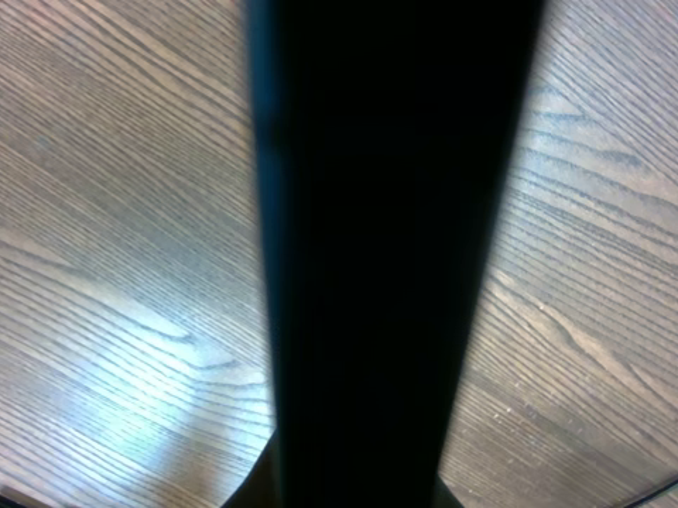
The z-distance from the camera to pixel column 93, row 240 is 12.4 inches.
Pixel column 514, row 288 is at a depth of 13.5 inches.
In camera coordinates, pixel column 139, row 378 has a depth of 13.5 inches.
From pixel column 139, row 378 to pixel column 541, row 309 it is 12.1 inches.
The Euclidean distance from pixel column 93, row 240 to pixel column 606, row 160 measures 14.3 inches.
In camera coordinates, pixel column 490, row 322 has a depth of 13.7 inches.
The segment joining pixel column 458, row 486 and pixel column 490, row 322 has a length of 5.8 inches.
